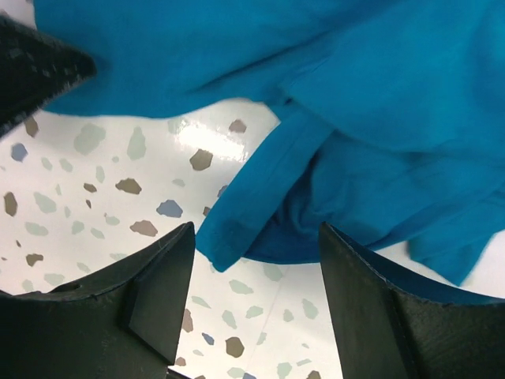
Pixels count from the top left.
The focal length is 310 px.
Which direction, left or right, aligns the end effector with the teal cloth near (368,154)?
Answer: Right
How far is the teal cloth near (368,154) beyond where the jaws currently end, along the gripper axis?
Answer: 0.034m
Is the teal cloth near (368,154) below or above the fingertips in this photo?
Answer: Above
